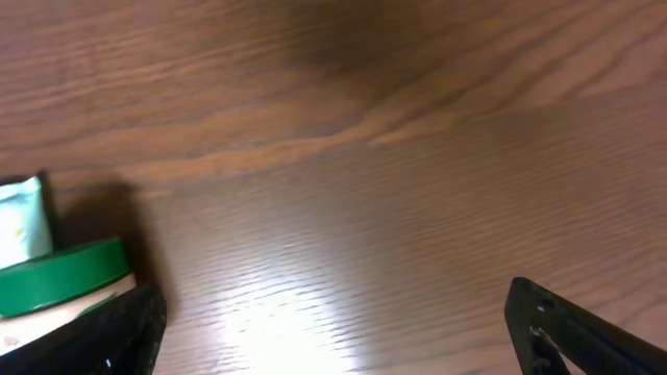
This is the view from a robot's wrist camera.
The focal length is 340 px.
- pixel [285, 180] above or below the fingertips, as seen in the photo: above
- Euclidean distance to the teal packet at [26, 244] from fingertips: 23.1 cm
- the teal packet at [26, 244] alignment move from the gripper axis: left by 19.7 cm, down by 5.3 cm
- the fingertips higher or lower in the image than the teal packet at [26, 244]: lower
